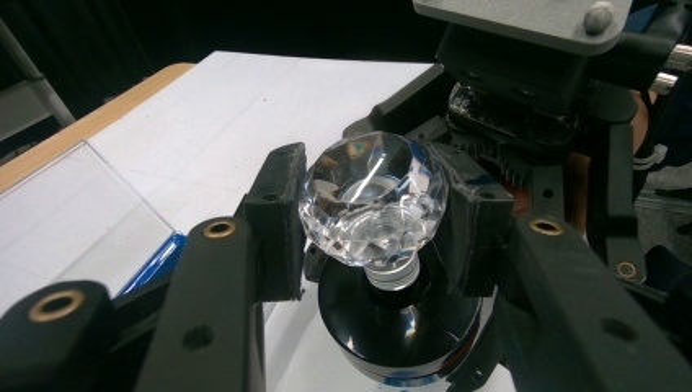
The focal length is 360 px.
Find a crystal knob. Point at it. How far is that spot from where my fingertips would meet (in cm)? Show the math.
Where the fingertips would meet: at (362, 181), depth ≈ 10.8 cm
Crystal knob: at (372, 196), depth ≈ 8.1 cm
Forward = object depth − fingertip depth = 8.1 − 10.8 = -2.7 cm
Right of the fingertips ≈ 0.1 cm
Down from the fingertips ≈ 0.5 cm
Straight-line distance = √(forward² + right² + down²) = √((-2.7)² + 0.1² + 0.5²) = 2.7 cm
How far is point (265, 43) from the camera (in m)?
1.029
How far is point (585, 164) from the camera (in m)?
0.132
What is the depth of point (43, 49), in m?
1.644
